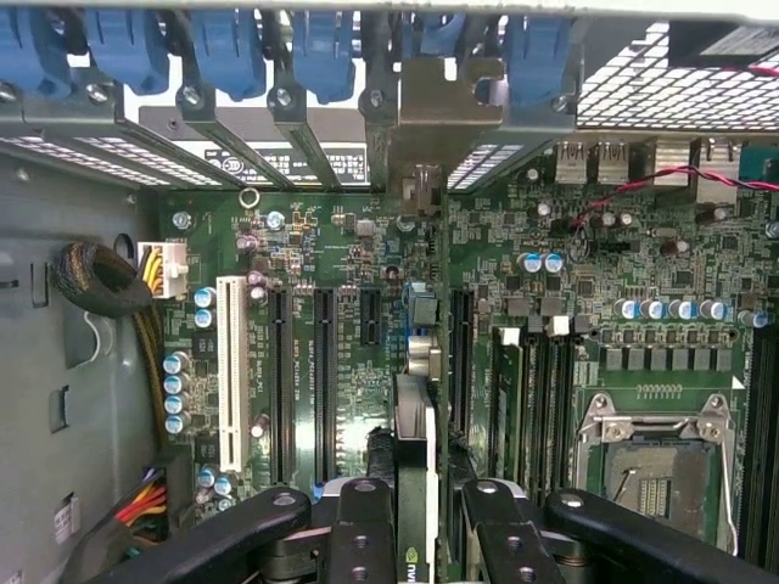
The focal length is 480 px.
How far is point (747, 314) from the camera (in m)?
0.22
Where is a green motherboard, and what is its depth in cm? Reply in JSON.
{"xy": [354, 243], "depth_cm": 21.6}
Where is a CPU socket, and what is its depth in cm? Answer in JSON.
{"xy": [651, 456], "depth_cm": 22.4}
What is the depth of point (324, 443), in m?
0.22
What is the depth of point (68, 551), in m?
0.16
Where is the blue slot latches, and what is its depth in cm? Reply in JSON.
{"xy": [323, 50], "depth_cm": 9.1}
